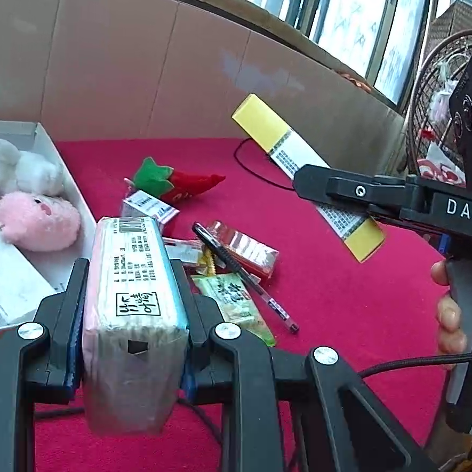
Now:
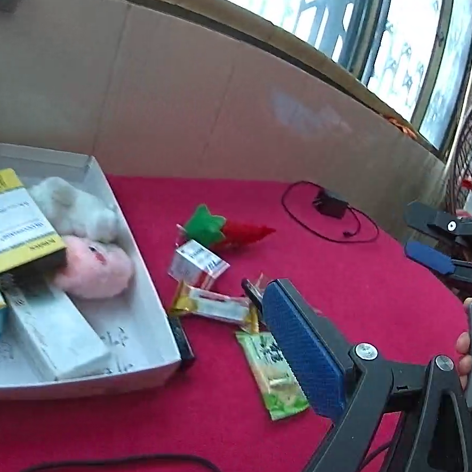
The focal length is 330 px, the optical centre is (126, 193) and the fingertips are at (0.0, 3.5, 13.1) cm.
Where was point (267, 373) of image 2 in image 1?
[227, 313]
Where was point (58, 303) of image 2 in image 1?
[7, 255]
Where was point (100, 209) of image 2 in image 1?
[43, 164]
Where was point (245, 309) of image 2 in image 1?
[197, 252]
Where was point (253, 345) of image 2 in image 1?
[210, 286]
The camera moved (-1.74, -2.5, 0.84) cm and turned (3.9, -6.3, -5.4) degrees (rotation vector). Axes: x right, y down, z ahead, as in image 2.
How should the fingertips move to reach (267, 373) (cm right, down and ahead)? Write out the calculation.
Match in image 1: (227, 313)
Lens distortion: too large to triangulate
Depth ≈ 22.5 cm
Right of the camera ≈ 11.7 cm
Down from the camera ≈ 15.0 cm
From the fingertips = (right, down, depth) - fingertips = (11.7, 15.0, 22.5) - (0.0, 3.5, 13.1) = (11.7, 11.5, 9.4) cm
Between the fingers? no
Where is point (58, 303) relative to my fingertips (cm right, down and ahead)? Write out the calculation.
Match in image 1: (7, 255)
Lens distortion: too large to triangulate
Depth ≈ 22.0 cm
Right of the camera ≈ -4.8 cm
Down from the camera ≈ 7.8 cm
From the fingertips = (right, down, depth) - fingertips = (-4.8, 7.8, 22.0) - (0.0, 3.5, 13.1) = (-4.8, 4.3, 8.9) cm
Between the fingers? no
